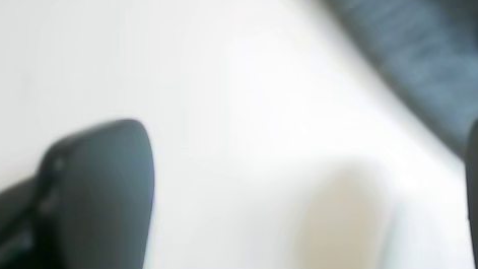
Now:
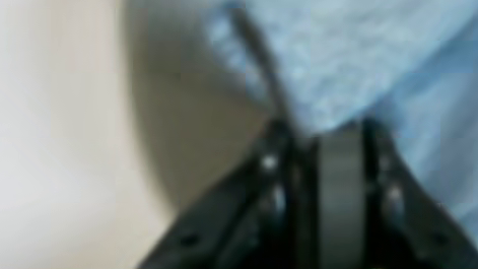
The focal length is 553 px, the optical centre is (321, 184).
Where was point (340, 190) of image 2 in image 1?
moved
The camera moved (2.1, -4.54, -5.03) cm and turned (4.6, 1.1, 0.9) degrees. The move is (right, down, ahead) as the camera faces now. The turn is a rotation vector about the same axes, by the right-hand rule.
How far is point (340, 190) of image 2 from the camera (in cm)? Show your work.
Match in image 1: it moved, so can't triangulate
Depth by eye ≈ 9.9 cm
